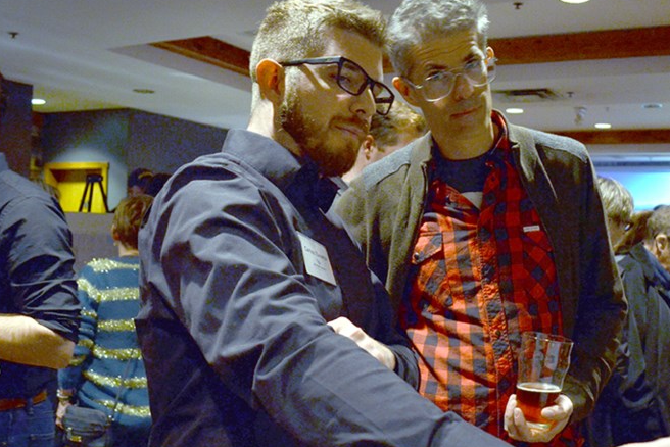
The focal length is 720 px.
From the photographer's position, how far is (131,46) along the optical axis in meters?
5.68

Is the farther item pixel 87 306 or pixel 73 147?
pixel 73 147

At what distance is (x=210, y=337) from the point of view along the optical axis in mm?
806

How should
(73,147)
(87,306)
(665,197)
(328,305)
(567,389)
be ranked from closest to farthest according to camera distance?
(328,305) → (567,389) → (87,306) → (73,147) → (665,197)

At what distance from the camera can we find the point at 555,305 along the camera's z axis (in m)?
1.46

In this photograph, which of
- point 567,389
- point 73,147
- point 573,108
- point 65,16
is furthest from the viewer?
point 73,147

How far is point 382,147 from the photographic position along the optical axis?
2.38 metres

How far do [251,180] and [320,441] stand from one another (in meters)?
0.39

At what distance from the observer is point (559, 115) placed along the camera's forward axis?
8.22 m

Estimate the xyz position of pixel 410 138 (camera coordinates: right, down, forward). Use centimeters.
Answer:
(25, -28, 236)

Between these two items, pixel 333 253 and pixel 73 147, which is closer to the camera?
pixel 333 253

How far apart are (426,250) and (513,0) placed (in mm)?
2848

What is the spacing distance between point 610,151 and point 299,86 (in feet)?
32.3

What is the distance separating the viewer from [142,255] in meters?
0.98

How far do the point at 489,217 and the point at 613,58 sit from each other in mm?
4629

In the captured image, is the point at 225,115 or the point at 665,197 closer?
the point at 225,115

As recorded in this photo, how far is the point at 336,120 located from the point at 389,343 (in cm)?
41

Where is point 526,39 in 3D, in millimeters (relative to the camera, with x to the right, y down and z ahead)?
(1540, -1481, 5772)

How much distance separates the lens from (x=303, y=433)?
2.39 feet

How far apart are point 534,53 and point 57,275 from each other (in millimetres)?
4751

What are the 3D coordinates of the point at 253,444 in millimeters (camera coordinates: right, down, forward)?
(-103, 282, 922)

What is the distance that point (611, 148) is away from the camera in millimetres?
9942

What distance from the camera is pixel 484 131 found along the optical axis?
4.94 feet
